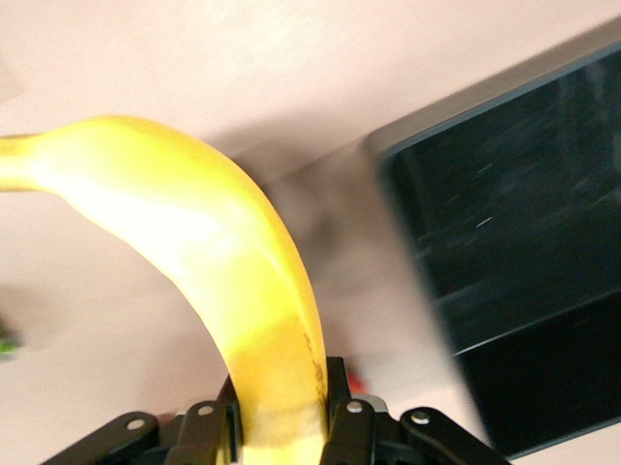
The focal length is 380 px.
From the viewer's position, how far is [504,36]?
9.86 inches

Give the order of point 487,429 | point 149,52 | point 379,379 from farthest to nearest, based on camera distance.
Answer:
1. point 379,379
2. point 487,429
3. point 149,52

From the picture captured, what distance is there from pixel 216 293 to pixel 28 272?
27.0cm

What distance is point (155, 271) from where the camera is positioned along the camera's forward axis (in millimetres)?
300

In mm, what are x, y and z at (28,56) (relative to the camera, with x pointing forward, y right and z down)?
(239, -182, -115)

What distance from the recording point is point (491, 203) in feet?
0.962

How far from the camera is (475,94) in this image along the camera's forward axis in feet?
0.856

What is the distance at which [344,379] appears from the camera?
0.456 ft

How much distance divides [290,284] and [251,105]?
0.604ft

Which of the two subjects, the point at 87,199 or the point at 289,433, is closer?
the point at 87,199

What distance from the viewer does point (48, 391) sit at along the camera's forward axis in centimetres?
34.0

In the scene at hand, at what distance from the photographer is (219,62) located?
0.810 feet

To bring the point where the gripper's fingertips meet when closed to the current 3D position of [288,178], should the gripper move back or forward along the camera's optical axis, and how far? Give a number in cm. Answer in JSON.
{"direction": "forward", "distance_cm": 11.5}

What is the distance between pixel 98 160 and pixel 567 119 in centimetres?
30.4

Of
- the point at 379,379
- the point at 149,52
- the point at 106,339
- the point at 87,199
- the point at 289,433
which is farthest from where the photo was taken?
the point at 379,379

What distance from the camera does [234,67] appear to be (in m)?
0.248

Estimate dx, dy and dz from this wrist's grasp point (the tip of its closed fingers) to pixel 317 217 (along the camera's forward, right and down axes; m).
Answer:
(0.127, 0.014, -0.077)

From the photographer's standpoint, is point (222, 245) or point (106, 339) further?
point (106, 339)

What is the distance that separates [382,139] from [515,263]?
0.158 meters

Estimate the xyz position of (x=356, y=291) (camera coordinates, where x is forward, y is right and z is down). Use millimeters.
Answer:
(318, 36, 46)

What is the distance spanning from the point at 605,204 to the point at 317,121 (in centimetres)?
24.1

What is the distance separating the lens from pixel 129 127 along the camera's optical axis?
106 millimetres

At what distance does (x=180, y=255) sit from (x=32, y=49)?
231 millimetres

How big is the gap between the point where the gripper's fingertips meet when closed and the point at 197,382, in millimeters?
217

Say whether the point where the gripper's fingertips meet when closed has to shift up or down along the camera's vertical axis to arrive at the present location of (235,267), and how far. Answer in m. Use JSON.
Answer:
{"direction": "up", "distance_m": 0.053}

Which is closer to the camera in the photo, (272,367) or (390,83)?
(272,367)

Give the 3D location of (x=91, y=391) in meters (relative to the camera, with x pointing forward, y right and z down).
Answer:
(0.343, -0.204, 0.143)
